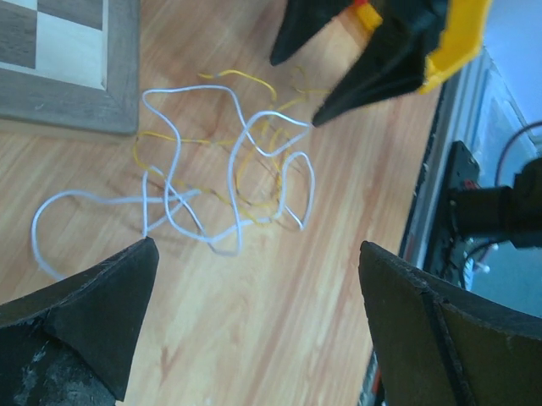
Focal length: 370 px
* **the chessboard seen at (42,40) side relative to gripper (left/right):** left
* **the chessboard forward separation from the fingertips along the tool axis:** 9.7 cm
